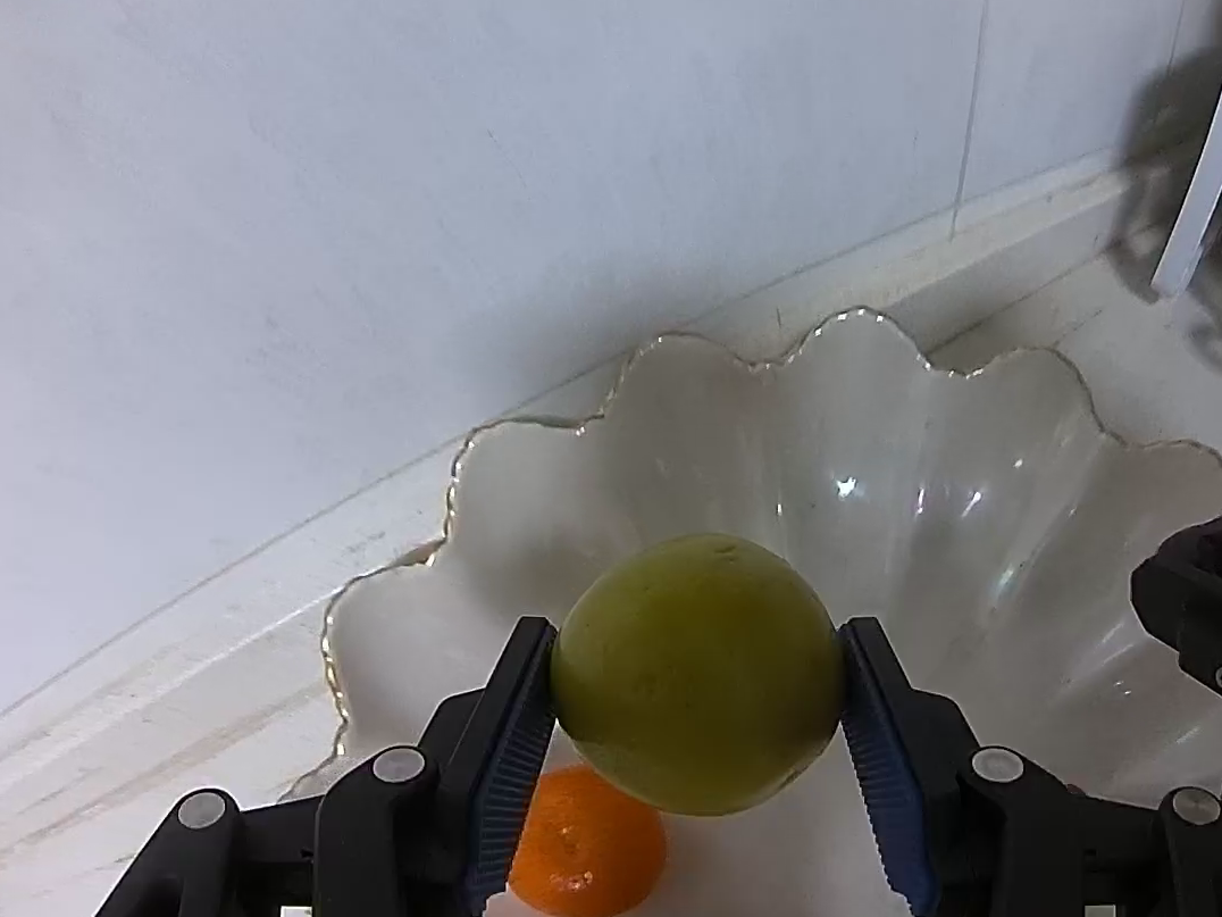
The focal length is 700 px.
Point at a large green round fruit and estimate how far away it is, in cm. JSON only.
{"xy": [701, 665], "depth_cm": 9.4}
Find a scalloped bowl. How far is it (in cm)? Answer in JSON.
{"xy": [965, 510], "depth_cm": 21.9}
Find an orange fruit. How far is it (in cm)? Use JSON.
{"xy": [593, 844], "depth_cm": 15.6}
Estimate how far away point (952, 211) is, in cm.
27.1
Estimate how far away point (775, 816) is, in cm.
18.7
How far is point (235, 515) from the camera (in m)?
0.179
